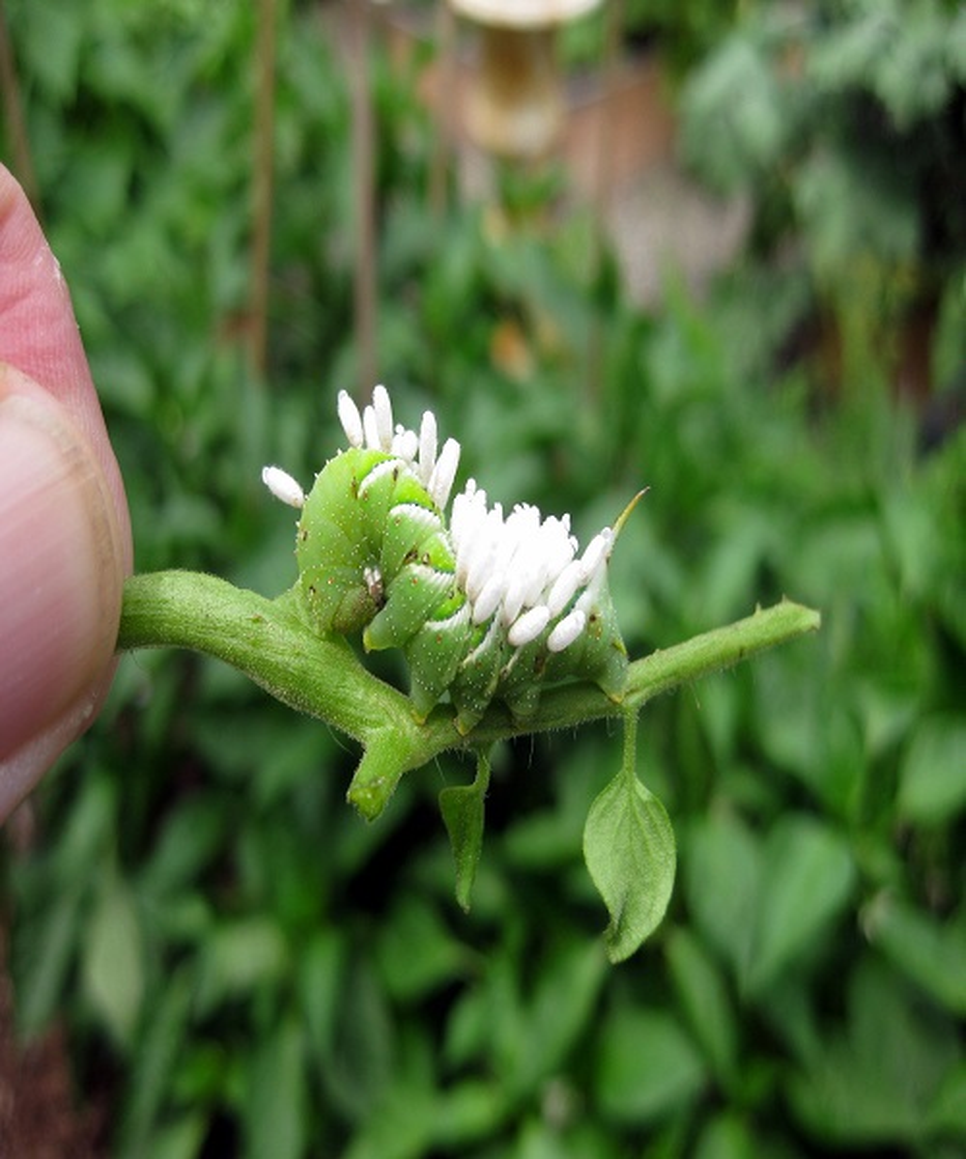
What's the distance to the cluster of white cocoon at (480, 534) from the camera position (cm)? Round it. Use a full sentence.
In camera coordinates, the cluster of white cocoon at (480, 534) has a depth of 12 cm.
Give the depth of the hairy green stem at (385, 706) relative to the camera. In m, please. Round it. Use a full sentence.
The hairy green stem at (385, 706) has a depth from the camera of 0.13 m.
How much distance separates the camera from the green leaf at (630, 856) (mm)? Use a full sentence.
Along the camera's viewing axis, the green leaf at (630, 856) is 125 mm out.
